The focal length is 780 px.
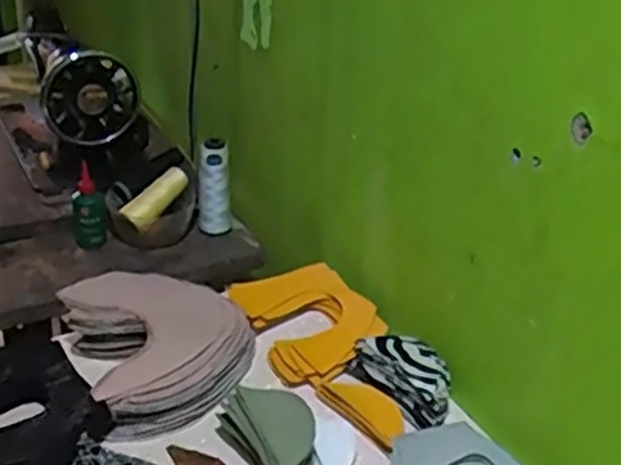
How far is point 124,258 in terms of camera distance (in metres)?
1.058

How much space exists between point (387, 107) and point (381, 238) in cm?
14.9

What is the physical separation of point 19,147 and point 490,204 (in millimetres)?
859

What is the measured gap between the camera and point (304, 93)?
1.001m

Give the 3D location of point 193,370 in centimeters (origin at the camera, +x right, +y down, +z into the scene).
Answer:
(-11.7, 13.9, 77.7)

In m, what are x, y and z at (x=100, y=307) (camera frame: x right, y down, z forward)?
(-0.228, 0.082, 0.838)

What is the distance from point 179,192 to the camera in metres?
1.069

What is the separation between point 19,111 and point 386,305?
829 millimetres

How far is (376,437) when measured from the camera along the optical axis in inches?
29.49

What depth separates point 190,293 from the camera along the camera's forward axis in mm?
852

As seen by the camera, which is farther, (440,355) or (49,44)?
(49,44)

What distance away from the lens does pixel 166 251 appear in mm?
1061

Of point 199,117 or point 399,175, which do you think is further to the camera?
point 199,117

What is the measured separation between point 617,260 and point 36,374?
1.834ft

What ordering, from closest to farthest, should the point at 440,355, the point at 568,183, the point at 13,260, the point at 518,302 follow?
1. the point at 568,183
2. the point at 518,302
3. the point at 440,355
4. the point at 13,260

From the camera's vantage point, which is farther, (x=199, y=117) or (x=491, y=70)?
(x=199, y=117)

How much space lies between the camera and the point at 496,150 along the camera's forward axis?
2.235ft

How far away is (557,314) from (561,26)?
9.39 inches

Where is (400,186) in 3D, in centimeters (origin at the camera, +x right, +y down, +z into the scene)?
(9.6, -4.9, 83.2)

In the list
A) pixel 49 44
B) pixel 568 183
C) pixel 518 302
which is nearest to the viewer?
pixel 568 183

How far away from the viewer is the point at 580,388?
26.47 inches

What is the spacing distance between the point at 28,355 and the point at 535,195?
0.524 m

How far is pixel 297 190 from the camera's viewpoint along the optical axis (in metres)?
1.035
